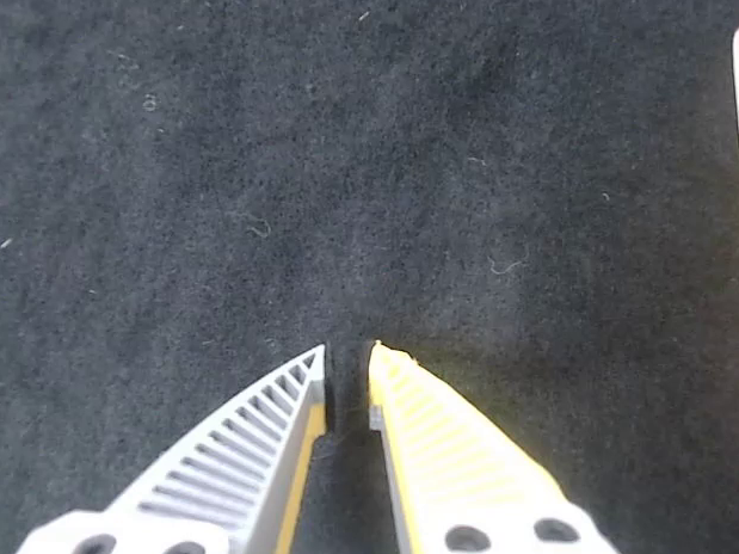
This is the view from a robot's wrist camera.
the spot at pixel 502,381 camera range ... 0.139 m
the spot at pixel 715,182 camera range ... 0.143 m
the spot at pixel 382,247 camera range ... 0.144 m
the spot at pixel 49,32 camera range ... 0.153 m
